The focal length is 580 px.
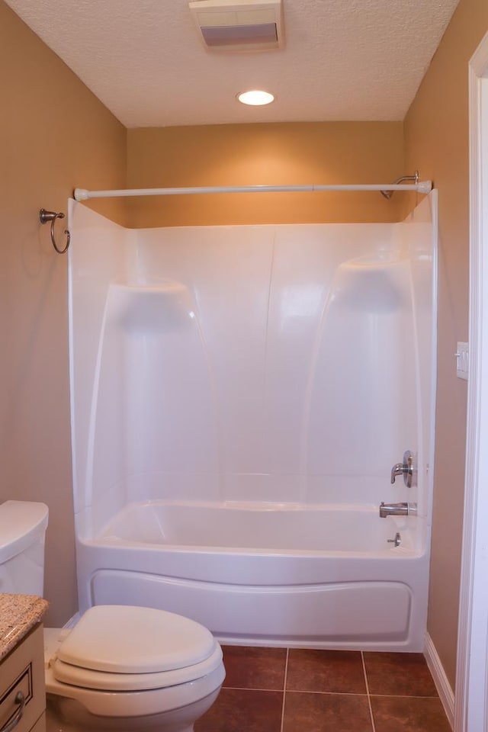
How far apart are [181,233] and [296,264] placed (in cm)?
65

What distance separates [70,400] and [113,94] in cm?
147

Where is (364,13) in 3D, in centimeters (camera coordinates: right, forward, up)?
(43, 204, 125)

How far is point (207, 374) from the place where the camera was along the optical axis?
3193mm

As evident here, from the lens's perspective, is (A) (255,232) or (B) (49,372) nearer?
(B) (49,372)

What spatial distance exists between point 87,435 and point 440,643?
5.61 feet

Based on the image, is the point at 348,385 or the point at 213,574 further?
the point at 348,385

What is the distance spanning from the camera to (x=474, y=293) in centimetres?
169

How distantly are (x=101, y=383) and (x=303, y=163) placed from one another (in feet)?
5.21

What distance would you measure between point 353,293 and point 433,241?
81 cm

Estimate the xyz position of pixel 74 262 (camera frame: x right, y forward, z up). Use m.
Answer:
(-0.73, 2.49, 0.45)

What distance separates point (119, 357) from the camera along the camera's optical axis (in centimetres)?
312

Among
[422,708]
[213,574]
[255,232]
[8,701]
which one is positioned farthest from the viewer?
[255,232]

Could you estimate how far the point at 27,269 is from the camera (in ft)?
6.97

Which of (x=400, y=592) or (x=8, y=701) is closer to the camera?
(x=8, y=701)

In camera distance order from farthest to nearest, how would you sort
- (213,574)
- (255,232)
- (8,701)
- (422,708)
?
1. (255,232)
2. (213,574)
3. (422,708)
4. (8,701)

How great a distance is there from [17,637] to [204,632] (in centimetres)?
91

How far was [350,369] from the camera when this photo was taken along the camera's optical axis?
10.3 feet

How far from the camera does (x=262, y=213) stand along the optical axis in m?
3.19

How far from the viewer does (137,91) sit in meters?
2.70

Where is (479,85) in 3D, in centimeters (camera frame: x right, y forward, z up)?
(68, 165, 80)

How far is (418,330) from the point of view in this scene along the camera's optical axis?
2.70 meters

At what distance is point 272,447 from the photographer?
126 inches
